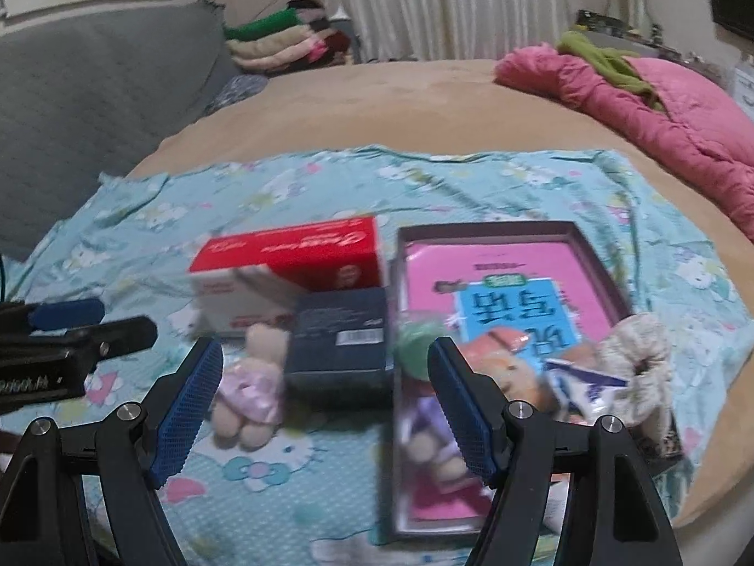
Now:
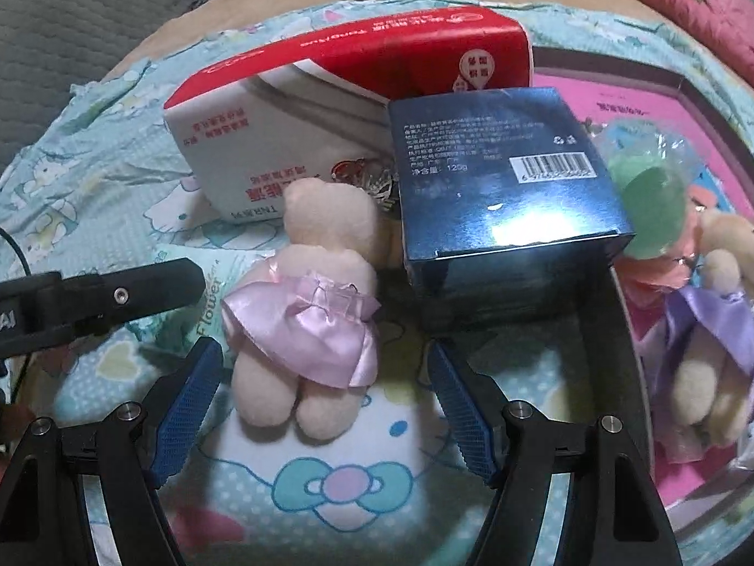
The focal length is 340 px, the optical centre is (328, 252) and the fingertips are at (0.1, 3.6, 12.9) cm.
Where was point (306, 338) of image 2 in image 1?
[245, 399]
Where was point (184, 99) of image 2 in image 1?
[199, 269]
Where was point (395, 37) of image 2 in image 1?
[308, 256]
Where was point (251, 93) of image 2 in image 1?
[234, 277]
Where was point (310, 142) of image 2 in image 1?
[264, 305]
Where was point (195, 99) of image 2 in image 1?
[205, 272]
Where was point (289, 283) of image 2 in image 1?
[242, 374]
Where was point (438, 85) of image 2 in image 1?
[328, 282]
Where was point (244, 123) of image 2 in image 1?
[230, 290]
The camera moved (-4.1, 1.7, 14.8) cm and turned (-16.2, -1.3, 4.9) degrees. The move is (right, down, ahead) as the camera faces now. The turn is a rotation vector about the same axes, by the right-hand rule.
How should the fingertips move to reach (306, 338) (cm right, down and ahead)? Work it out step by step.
In image 1: (245, 399)
Lens distortion: too large to triangulate
Depth by eye ≈ 10.3 cm
Right of the camera = (x - centre x) × depth / focal length = (306 - 328) × 10.3 / 340 = -0.7 cm
Down from the camera = (y - centre y) × depth / focal length = (338 - 252) × 10.3 / 340 = 2.6 cm
Offset = (right, down, depth) - fingertips = (-0.7, 2.6, 10.3) - (0.1, 3.6, 12.9) = (-0.8, -1.0, -2.6) cm
Is that point where the fingertips would close? maybe
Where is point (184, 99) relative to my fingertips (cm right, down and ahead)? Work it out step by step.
In image 1: (199, 269)
Lens distortion: too large to triangulate
Depth by eye ≈ 14.2 cm
Right of the camera ≈ -7.0 cm
Down from the camera ≈ -7.4 cm
Offset = (right, down, depth) - fingertips = (-7.0, -7.4, 14.2) - (0.1, 3.6, 12.9) = (-7.1, -11.0, 1.3) cm
Is that point where the fingertips would close? no
